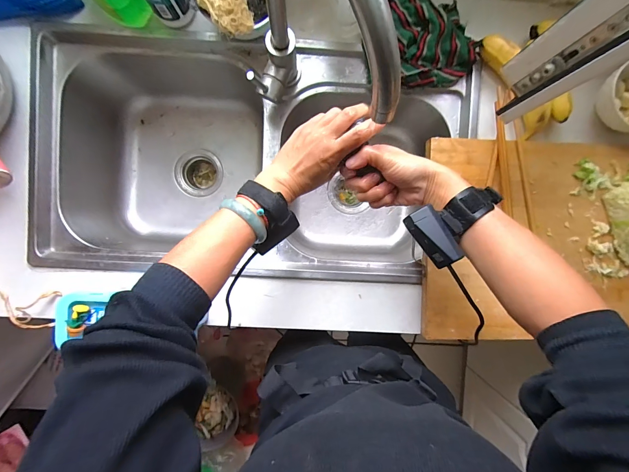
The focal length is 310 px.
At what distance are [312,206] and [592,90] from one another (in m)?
0.538

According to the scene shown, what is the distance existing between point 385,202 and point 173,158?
54.6 cm

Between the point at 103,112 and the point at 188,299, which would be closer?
the point at 188,299

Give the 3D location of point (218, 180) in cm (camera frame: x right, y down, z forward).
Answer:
(-22.5, -13.0, 72.4)

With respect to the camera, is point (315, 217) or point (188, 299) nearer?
point (188, 299)

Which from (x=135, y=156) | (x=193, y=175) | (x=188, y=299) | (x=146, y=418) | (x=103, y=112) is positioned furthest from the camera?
(x=193, y=175)

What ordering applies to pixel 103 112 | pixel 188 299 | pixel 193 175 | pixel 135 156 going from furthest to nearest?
pixel 193 175
pixel 135 156
pixel 103 112
pixel 188 299

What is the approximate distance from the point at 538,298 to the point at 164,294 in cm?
33.7

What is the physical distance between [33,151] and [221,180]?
324 mm

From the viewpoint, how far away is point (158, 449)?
0.649 ft

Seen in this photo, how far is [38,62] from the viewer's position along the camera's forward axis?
510mm

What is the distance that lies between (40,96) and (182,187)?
0.902 ft

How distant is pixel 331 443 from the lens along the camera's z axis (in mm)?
185

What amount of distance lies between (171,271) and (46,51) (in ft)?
1.700

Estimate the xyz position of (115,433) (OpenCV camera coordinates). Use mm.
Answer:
(-118, 117, 181)

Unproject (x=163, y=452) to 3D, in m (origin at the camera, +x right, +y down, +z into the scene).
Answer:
(-0.099, 0.143, 0.200)

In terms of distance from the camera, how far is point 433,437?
0.190m

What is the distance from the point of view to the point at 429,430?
7.78 inches

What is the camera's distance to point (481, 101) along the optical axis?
0.540m

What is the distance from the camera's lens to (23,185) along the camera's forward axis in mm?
509

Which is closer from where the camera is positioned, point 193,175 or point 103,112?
point 103,112

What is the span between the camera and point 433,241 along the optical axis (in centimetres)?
33.3

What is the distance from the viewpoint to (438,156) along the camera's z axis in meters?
0.501
